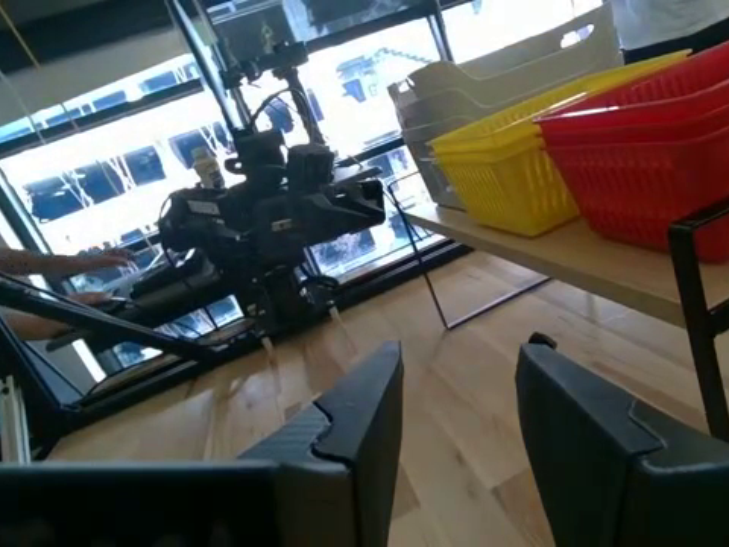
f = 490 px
Question: What 3D move, in the hand's own frame, puts the fingertips on the yellow basket at (500,169)?
Answer: 1.6 inches right, 0.4 inches up, 8.0 inches forward

